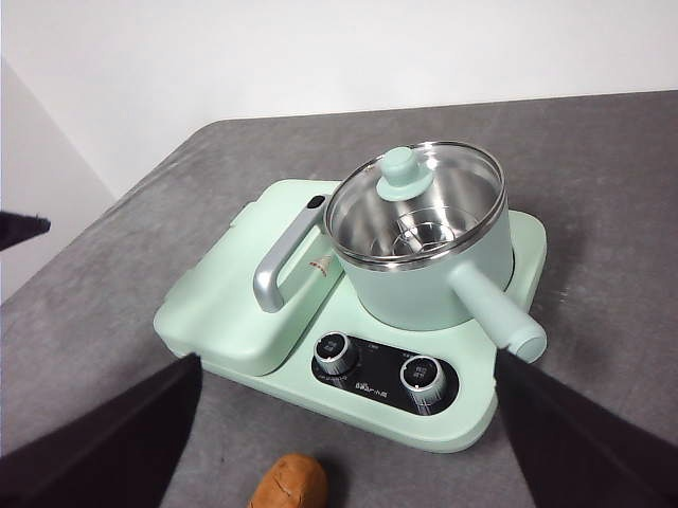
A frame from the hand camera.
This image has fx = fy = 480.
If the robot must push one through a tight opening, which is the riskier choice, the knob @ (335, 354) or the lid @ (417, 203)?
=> The lid.
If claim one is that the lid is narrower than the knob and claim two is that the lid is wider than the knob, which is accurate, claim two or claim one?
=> Claim two.
